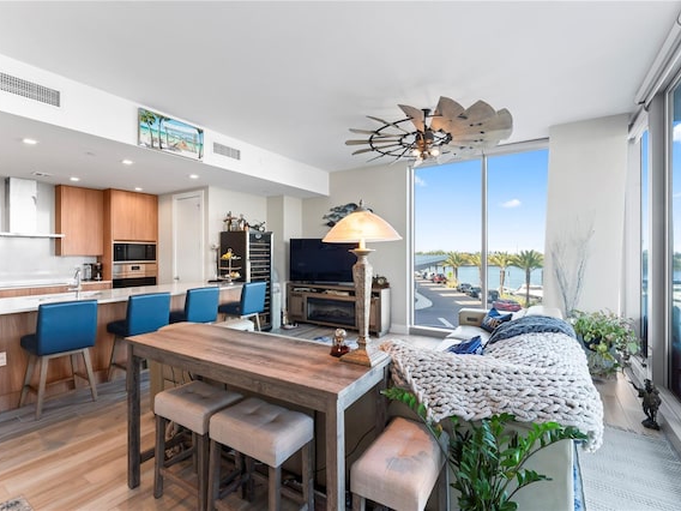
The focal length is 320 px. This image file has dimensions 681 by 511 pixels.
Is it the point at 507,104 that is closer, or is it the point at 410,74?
the point at 410,74

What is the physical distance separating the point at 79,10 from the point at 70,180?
3908mm

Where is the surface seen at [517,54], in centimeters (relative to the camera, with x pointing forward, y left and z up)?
(246, -139, 157)

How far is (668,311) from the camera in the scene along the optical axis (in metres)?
2.72

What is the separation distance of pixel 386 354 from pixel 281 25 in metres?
2.22

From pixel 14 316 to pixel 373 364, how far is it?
3.34 metres

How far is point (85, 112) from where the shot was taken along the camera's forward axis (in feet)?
9.31

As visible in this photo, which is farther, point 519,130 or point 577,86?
point 519,130

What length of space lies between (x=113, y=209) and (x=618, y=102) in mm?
7211

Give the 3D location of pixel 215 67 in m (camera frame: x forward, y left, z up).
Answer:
(2.63, 1.03, 1.54)

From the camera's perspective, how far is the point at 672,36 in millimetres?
2232

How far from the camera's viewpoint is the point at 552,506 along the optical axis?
4.39 ft

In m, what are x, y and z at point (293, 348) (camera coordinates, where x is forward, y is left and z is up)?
(1.77, 0.26, -0.52)

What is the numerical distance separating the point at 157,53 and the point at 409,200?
3971mm

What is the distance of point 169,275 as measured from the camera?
5961mm

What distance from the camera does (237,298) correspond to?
4863 millimetres

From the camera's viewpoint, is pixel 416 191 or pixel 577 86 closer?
pixel 577 86

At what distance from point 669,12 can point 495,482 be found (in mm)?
3041

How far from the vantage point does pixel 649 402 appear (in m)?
2.44

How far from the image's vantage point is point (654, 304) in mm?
2803

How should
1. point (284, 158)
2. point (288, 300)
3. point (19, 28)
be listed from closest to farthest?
point (19, 28) < point (284, 158) < point (288, 300)

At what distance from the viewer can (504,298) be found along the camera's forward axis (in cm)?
477

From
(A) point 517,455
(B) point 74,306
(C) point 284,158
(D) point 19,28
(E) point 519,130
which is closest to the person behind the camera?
(A) point 517,455
